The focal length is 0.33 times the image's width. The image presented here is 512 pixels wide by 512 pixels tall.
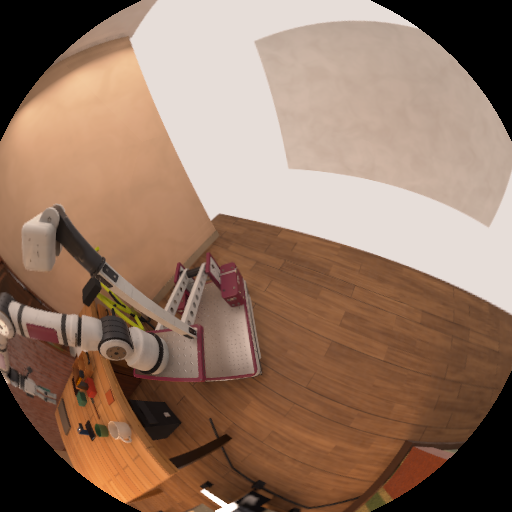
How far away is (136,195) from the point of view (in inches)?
46.62

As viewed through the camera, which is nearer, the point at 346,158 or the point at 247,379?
the point at 247,379

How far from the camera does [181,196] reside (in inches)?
61.91

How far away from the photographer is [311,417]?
70.1 cm

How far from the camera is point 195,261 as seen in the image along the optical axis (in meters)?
1.966

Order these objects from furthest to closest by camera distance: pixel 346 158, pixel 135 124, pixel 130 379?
1. pixel 346 158
2. pixel 130 379
3. pixel 135 124

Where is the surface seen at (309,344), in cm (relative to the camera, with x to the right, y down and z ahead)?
(38.7, 64.0, 106.5)

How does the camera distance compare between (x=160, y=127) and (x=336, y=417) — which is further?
(x=160, y=127)

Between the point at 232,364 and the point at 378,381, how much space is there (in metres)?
1.021

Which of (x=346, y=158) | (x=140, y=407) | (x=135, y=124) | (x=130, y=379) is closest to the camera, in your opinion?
(x=140, y=407)

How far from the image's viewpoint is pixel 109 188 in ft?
3.126

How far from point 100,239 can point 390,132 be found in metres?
3.739

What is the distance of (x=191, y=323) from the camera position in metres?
0.705

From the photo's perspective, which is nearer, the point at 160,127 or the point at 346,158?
the point at 160,127

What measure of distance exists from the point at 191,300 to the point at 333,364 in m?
1.017

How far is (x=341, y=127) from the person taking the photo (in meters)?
1.885

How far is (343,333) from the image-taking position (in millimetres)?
1038

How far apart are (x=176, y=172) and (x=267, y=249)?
125.3 centimetres

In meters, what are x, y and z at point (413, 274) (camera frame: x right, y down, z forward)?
(1.486, 0.175, 1.096)

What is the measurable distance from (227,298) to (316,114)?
2957 mm

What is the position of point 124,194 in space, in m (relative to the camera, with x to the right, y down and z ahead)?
(-1.142, -0.534, 1.087)

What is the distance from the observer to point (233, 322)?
1087 mm

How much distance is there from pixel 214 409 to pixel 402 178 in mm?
3734
